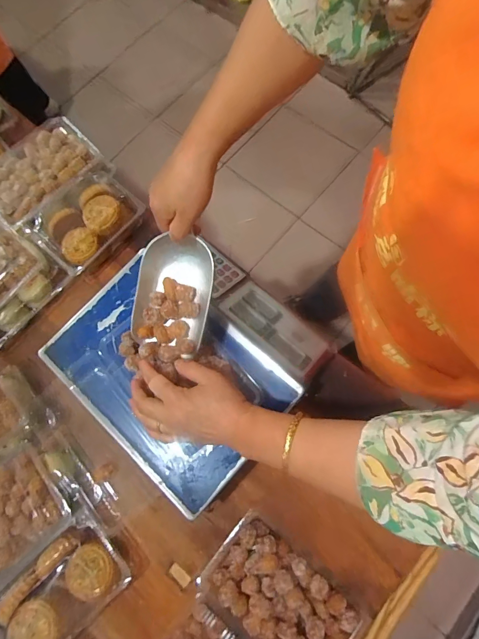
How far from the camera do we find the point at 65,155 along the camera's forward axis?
63.3 cm

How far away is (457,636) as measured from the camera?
1.000 metres

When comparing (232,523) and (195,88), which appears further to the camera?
(195,88)

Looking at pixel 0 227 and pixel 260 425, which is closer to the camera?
pixel 260 425

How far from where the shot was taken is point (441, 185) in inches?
7.15

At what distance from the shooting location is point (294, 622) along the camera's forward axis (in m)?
0.479

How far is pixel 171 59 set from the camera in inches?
62.03

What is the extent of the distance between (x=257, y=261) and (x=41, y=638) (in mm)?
1143

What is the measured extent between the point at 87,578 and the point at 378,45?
707mm

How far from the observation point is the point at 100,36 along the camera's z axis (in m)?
1.602

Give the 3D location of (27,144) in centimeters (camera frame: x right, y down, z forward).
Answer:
(-37.8, -31.1, 63.2)

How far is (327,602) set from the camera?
49.4 centimetres

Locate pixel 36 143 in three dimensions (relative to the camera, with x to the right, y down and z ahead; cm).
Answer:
(-36.4, -31.3, 63.4)

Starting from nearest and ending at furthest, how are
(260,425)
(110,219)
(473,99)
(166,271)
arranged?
(473,99) → (260,425) → (166,271) → (110,219)

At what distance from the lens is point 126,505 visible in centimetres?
55.9

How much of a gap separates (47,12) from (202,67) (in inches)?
29.38

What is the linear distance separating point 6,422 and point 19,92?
149.6cm

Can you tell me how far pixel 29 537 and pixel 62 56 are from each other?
1846 mm

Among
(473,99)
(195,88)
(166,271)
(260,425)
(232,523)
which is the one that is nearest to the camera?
(473,99)

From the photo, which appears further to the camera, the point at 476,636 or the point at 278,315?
the point at 476,636

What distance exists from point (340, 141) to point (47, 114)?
1221 mm

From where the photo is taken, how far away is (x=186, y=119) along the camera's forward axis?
150.0 centimetres

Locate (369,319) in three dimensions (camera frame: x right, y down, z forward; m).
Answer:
(0.178, 0.000, 0.483)
